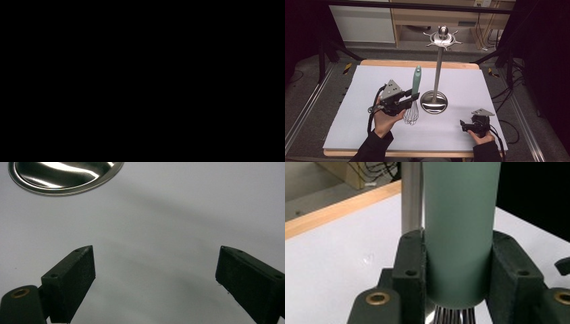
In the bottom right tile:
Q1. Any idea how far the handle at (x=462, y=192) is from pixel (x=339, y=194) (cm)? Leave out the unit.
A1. 174.8

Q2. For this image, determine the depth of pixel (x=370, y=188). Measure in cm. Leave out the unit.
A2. 177.2

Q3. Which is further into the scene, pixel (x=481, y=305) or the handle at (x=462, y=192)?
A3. pixel (x=481, y=305)

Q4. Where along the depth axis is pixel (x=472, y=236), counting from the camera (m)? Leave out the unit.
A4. 0.087

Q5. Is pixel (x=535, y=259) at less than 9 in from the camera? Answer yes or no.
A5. no

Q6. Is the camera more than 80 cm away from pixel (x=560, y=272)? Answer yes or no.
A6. no

